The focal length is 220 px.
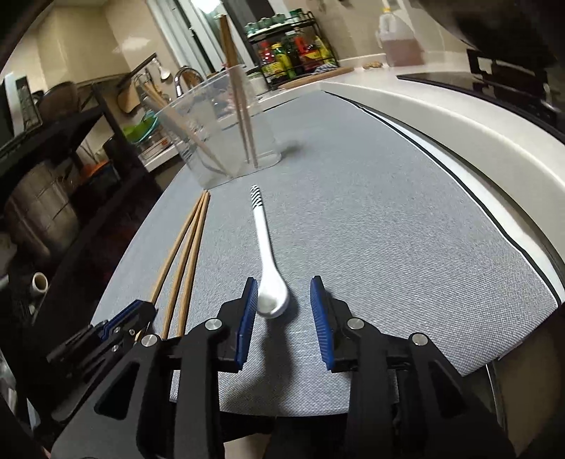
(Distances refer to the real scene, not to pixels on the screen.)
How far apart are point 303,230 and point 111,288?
11.39 inches

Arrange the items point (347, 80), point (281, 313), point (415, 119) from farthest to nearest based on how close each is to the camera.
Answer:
point (347, 80) > point (415, 119) > point (281, 313)

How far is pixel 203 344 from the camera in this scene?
2.55 inches

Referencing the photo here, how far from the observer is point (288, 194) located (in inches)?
8.82

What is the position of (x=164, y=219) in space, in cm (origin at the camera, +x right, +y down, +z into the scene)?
(-19.8, -1.9, 32.4)

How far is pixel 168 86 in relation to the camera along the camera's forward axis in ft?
3.339

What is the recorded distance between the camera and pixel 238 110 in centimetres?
25.6

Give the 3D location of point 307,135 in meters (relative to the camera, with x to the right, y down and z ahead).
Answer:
(0.043, -0.162, 0.341)

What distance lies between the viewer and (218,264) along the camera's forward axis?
0.185 metres

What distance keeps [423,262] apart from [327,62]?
1.190m

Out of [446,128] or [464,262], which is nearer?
[464,262]

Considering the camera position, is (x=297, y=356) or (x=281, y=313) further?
(x=281, y=313)

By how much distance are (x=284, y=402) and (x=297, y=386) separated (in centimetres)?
1.1

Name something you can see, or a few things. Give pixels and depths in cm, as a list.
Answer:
- white spoon (263, 240): 17.9 cm

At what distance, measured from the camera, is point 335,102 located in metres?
0.451

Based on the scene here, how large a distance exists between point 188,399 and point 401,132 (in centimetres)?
31.1

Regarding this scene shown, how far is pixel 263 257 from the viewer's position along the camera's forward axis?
6.39 inches

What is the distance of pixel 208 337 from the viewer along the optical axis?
6.8cm
